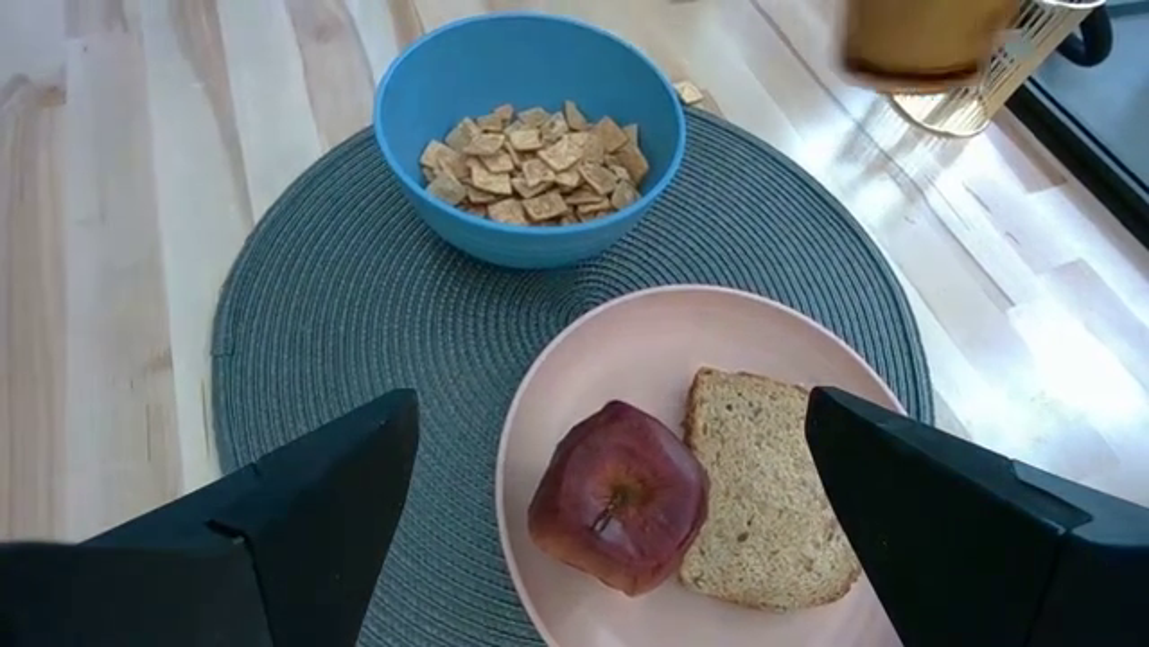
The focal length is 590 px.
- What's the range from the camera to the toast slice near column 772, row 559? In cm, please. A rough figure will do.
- I'd estimate 24 cm.
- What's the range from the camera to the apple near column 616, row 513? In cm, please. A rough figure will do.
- I'd estimate 19 cm.
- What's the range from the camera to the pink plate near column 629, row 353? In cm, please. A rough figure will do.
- I'd estimate 29 cm.
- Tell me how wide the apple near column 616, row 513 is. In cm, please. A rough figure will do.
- 5 cm, roughly.
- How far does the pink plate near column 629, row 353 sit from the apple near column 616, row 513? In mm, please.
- Roughly 113 mm.
